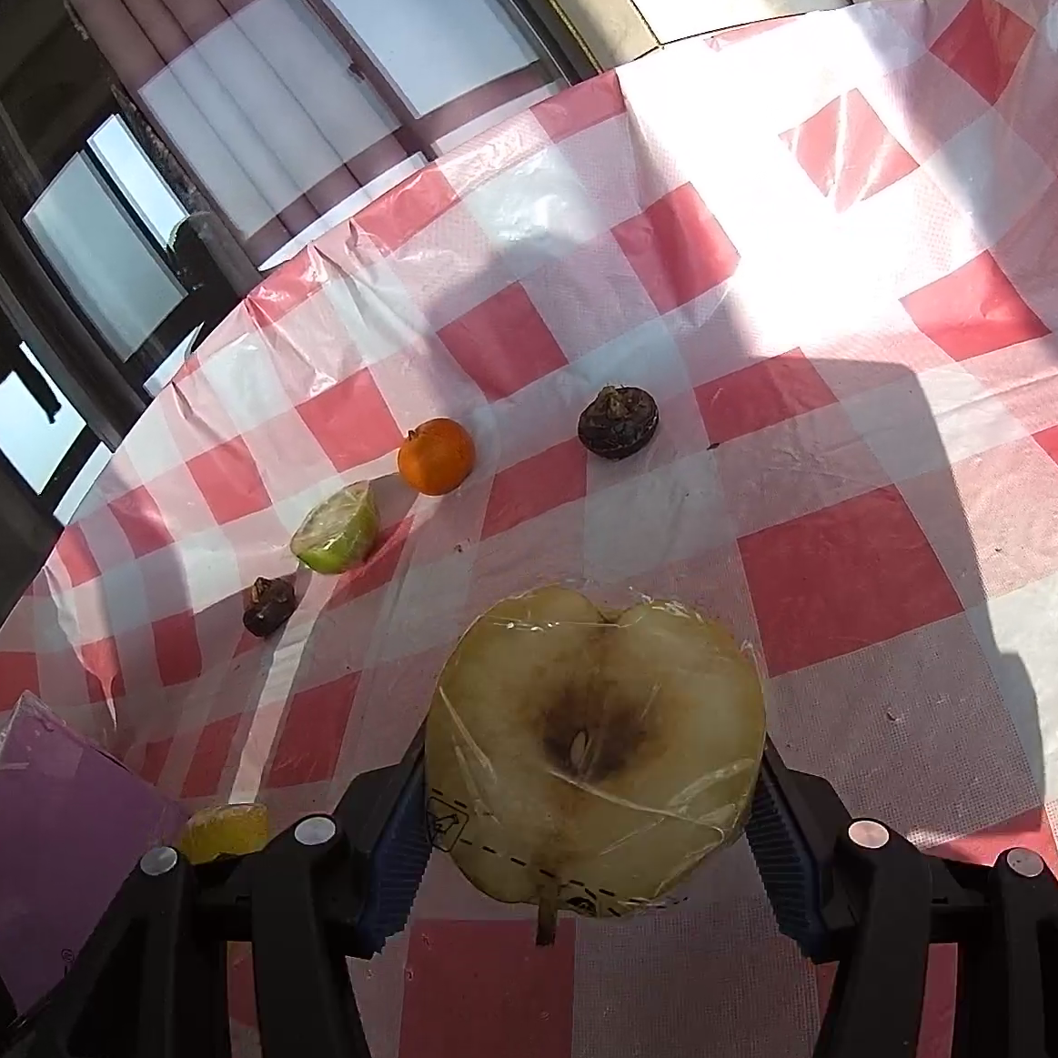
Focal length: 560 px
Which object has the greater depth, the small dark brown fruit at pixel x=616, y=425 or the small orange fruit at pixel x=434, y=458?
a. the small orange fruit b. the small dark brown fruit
a.

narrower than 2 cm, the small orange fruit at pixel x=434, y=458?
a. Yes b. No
b.

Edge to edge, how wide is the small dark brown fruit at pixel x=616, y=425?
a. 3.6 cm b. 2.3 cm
a.

